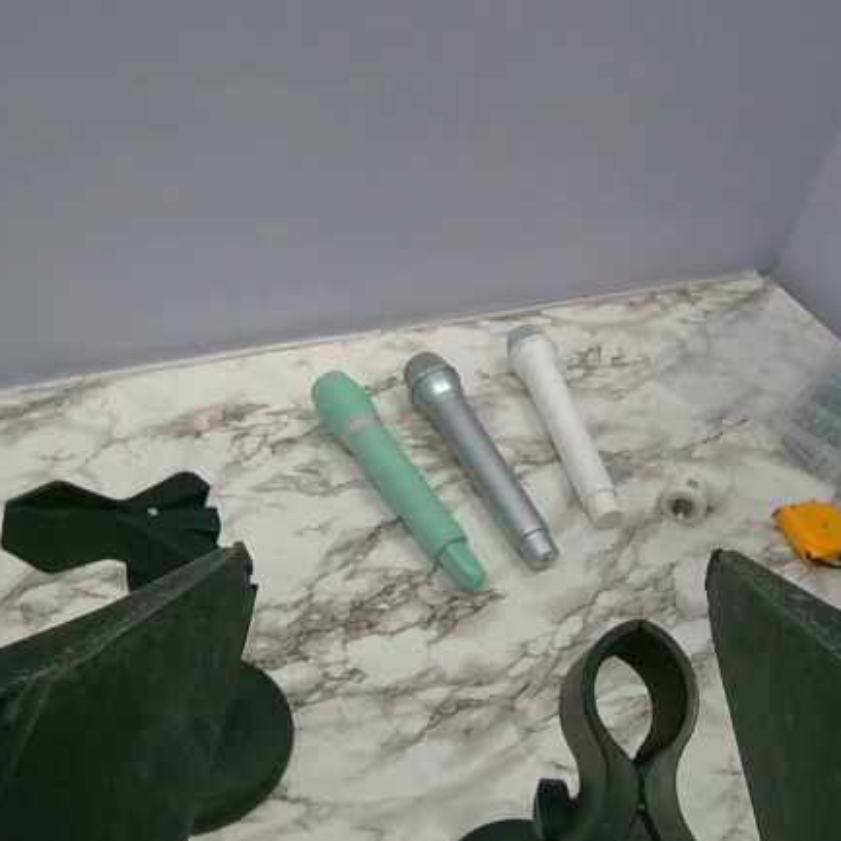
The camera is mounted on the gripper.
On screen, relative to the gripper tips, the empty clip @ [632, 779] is lower.
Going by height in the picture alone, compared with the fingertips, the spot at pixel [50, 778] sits lower.
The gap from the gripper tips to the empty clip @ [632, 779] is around 15cm.
